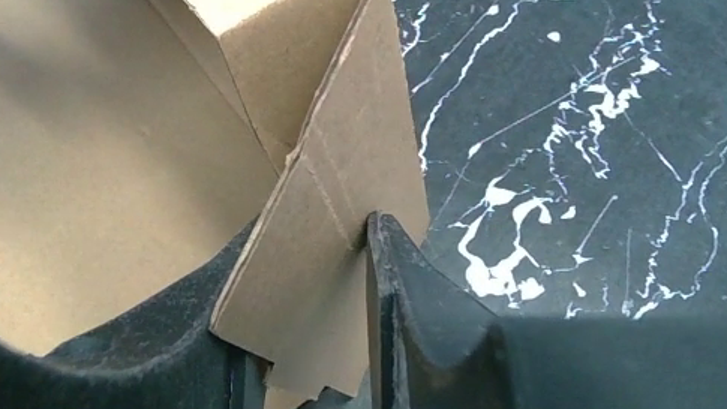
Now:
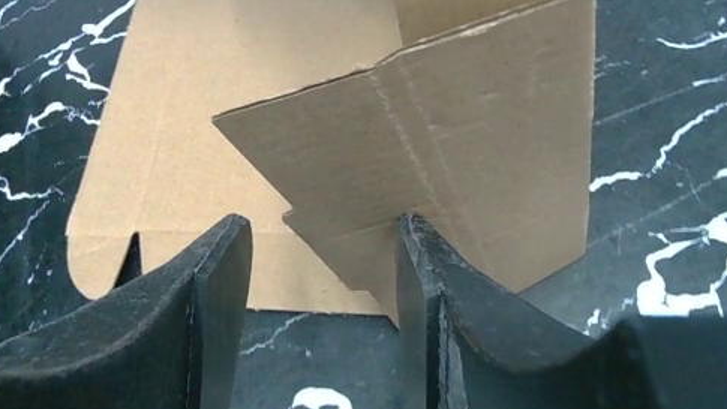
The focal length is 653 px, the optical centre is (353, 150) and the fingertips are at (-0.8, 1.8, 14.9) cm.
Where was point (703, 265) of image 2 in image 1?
[501, 230]
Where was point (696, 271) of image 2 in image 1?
[498, 238]
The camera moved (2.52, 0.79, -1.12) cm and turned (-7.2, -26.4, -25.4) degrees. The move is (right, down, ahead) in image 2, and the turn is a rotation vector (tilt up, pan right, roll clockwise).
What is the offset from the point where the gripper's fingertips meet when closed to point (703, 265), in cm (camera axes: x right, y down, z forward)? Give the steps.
Match in image 1: (501, 230)
Lens distortion: small
With the camera's turn undone = (501, 230) rotated by (7.2, 26.4, 25.4) degrees = (820, 301)
Disparity in x = 820 - 703 = 117 px
Pixels from centre = 820 - 353 = 467 px
Depth = (focal length · move right - pixels from centre · move ahead) / disparity = (653 · 2.52 - 467 · (-1.12)) / 117 = (1645.56 - (-523.04)) / 117 = 2168.6 / 117 = 18.5 cm
Right of the camera = (x - centre x) · depth / focal length = (703 - 353) · 18.5 / 653 = 9.9 cm
Down from the camera = (y - centre y) · depth / focal length = (265 - 150) · 18.5 / 653 = 3.3 cm
From the fingertips = (right, down, depth) - fingertips = (9.9, 3.3, 18.5) - (-0.8, 1.8, 14.9) = (10.7, 1.5, 3.6) cm
If I closed now, would that point be between the fingertips? no
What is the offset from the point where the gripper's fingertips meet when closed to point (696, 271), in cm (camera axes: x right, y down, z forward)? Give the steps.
Match in image 1: (498, 238)
Lens distortion: small
With the camera's turn undone = (498, 238) rotated by (7.2, 26.4, 25.4) degrees = (811, 308)
Disparity in x = 811 - 696 = 115 px
Pixels from centre = 811 - 353 = 458 px
Depth = (focal length · move right - pixels from centre · move ahead) / disparity = (653 · 2.52 - 458 · (-1.12)) / 115 = (1645.56 - (-512.96)) / 115 = 2158.52 / 115 = 18.8 cm
Right of the camera = (x - centre x) · depth / focal length = (696 - 353) · 18.8 / 653 = 9.9 cm
Down from the camera = (y - centre y) · depth / focal length = (271 - 150) · 18.8 / 653 = 3.5 cm
From the fingertips = (right, down, depth) - fingertips = (9.9, 3.5, 18.8) - (-0.8, 1.8, 14.9) = (10.7, 1.7, 3.9) cm
If I closed now, would that point be between the fingertips? no
